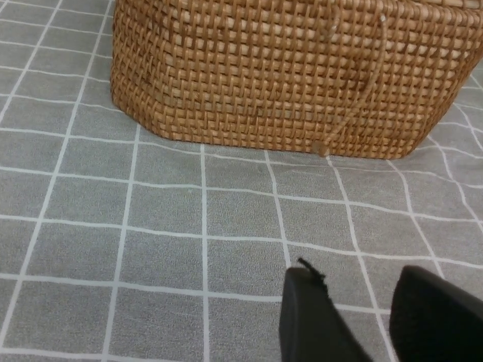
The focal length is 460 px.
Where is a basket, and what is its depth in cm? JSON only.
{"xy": [287, 82], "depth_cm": 30.2}
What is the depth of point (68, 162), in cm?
30.2
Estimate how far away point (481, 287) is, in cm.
27.5
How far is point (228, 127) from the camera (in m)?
0.324
